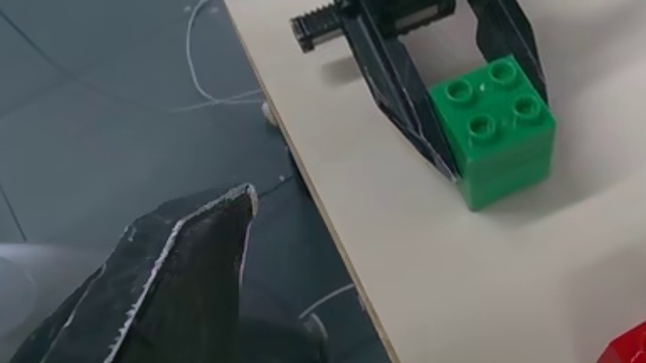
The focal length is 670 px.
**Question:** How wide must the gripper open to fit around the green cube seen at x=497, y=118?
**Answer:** approximately 0.033 metres

